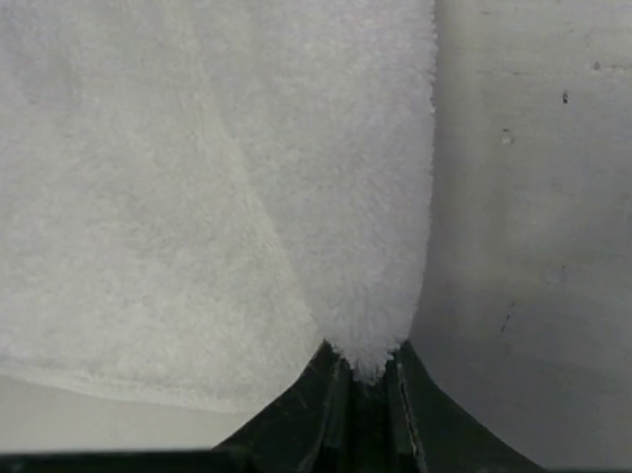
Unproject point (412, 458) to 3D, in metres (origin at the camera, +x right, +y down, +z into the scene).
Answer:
(0.012, 0.027, 0.074)

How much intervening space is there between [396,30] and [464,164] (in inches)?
1.27

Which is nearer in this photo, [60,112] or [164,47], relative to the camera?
[164,47]

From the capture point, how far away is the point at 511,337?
13.8 cm

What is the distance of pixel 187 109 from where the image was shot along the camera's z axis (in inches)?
6.58

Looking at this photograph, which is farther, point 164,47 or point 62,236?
point 62,236

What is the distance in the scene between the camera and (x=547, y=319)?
0.435 feet

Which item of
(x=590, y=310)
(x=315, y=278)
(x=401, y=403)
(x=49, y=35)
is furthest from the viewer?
(x=49, y=35)

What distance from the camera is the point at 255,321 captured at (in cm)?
17.2

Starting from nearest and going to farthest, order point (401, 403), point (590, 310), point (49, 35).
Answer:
point (401, 403) < point (590, 310) < point (49, 35)

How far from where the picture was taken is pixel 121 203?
0.190m

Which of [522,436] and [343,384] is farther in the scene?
[522,436]

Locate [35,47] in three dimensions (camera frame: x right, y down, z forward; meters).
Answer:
(-0.082, -0.055, 0.192)

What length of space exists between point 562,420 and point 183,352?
111 millimetres

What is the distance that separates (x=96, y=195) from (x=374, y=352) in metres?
0.108

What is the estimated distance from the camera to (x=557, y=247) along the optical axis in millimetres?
129

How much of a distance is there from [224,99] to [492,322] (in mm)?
86

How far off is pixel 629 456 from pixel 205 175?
0.410 ft

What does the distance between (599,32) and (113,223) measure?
14.4 cm

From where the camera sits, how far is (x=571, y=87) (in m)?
0.122

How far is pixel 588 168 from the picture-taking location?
0.123 metres

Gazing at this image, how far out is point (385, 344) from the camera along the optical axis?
0.436 feet

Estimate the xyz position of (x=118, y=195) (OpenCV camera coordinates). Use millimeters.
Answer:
(-58, -12, 190)
